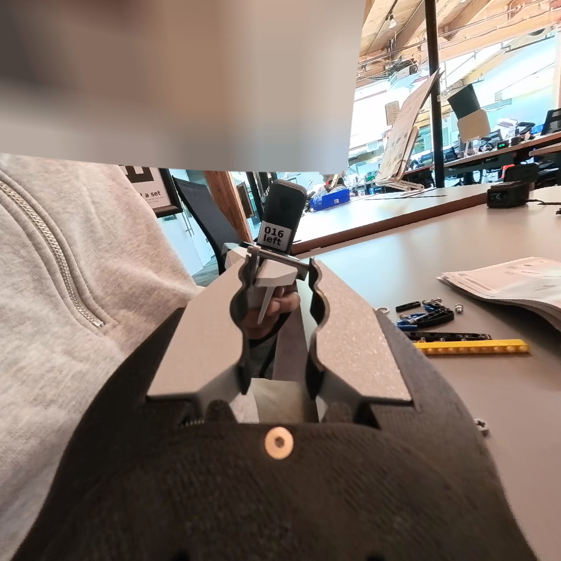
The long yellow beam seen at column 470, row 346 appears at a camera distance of 8.0in.
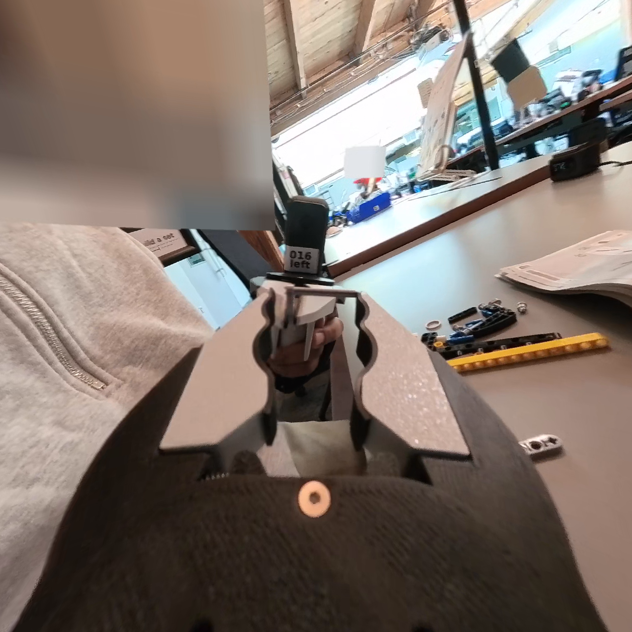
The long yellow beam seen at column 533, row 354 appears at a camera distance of 7.5in.
